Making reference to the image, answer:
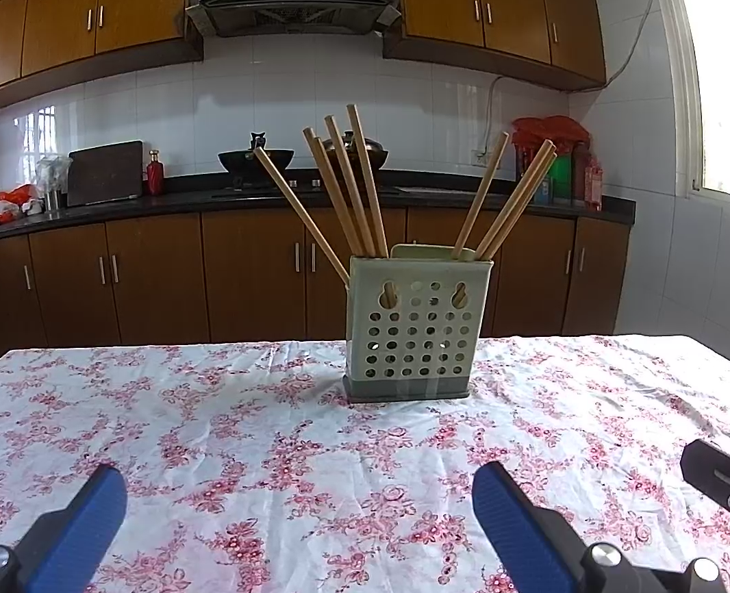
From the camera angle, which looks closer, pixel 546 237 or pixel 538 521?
pixel 538 521

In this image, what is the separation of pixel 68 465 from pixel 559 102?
2632mm

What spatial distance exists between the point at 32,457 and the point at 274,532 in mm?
224

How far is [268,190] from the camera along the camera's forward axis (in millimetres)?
1542

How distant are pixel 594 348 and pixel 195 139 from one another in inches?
74.18

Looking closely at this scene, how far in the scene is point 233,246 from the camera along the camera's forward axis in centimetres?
144.8

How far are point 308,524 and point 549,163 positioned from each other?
33.9 centimetres

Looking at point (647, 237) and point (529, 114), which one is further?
point (529, 114)

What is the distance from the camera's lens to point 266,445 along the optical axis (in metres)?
0.32

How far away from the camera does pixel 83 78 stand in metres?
1.54

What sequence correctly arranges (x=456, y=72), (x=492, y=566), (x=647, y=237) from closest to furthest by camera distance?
(x=492, y=566), (x=647, y=237), (x=456, y=72)

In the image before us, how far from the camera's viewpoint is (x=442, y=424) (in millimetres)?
365

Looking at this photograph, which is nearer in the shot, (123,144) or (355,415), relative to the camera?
(355,415)

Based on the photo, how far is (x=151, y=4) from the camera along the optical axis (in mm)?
1279

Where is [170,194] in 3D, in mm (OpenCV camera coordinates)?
(-855, -487, 1722)

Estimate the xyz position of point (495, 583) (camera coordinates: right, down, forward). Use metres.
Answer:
(0.084, 0.162, 0.196)

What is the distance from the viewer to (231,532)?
0.22m

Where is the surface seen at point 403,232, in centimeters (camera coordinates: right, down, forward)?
(14.4, -23.9, 155.4)

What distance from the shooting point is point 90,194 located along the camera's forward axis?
5.522ft

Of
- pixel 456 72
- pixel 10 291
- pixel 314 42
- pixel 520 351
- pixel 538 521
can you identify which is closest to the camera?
pixel 538 521

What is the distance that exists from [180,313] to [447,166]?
4.827 feet

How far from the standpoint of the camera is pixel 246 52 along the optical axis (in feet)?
5.74

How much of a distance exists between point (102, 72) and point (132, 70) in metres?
0.15
